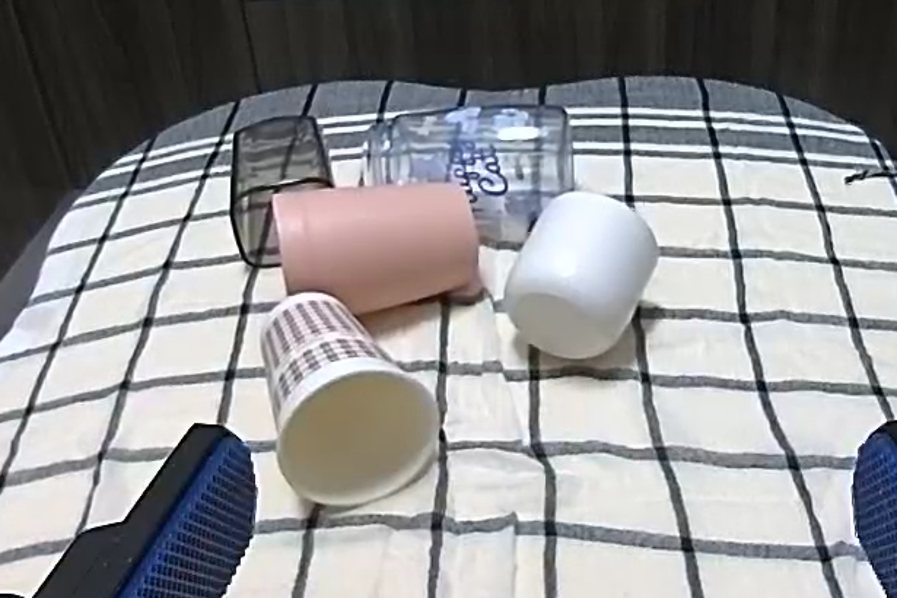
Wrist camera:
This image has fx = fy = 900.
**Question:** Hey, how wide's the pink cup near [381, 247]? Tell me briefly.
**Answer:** roughly 6.7 centimetres

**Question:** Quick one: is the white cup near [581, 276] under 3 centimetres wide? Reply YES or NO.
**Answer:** NO

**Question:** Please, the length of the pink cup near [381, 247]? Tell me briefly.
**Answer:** That's around 10.6 centimetres.

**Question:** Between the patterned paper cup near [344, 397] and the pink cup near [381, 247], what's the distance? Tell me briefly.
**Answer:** About 11.6 centimetres, straight-line.

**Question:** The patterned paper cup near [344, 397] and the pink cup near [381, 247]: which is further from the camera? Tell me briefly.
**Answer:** The pink cup is deeper.

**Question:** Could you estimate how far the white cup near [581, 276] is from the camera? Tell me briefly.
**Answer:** Somewhere near 42.7 centimetres.

